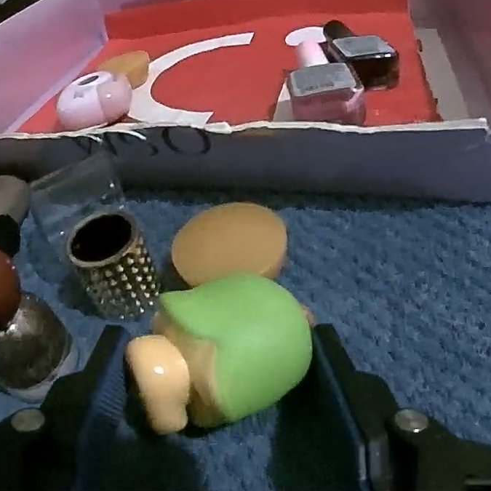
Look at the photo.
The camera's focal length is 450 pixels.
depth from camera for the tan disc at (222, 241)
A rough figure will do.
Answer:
about 14 cm
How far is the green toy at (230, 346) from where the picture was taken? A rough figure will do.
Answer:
about 10 cm
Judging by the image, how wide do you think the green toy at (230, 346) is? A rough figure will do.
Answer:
about 4 cm
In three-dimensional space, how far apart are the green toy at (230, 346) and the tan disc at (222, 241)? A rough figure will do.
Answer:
about 5 cm
